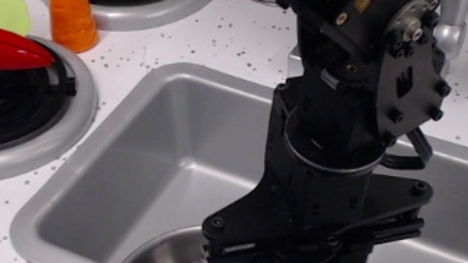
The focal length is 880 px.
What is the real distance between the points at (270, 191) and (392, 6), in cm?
12.4
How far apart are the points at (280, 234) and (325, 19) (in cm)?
12.8
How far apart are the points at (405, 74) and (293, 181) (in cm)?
6.8
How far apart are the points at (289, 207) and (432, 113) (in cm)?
7.3
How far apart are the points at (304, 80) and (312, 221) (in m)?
0.065
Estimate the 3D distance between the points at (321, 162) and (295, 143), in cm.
1.3
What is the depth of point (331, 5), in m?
0.261
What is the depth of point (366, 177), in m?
0.350
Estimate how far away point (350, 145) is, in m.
0.325
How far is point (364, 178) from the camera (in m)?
0.350
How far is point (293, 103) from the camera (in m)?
0.353
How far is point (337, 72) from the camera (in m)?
0.311
